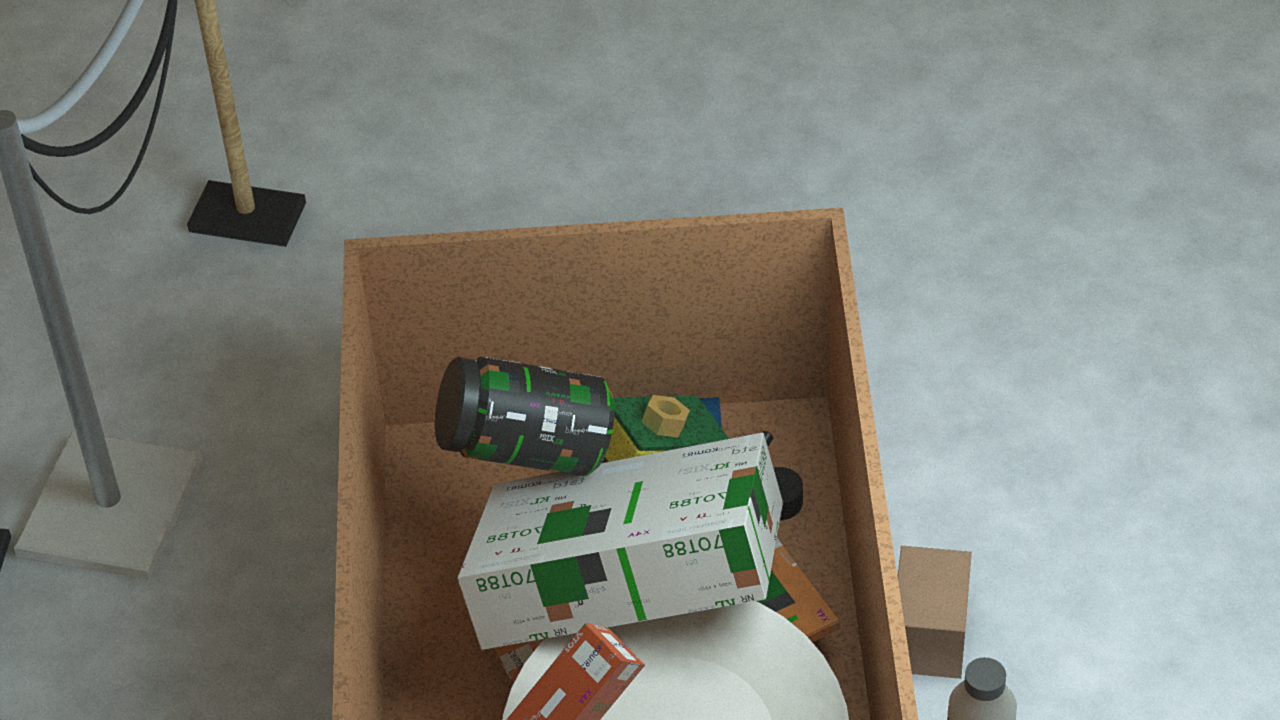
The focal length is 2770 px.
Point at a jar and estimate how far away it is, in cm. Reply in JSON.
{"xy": [524, 415], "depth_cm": 209.1}
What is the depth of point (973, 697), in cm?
202.2
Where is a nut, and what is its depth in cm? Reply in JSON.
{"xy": [665, 416], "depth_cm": 220.5}
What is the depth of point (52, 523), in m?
2.29
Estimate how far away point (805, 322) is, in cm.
230.1
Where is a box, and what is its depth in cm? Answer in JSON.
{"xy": [624, 542], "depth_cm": 202.4}
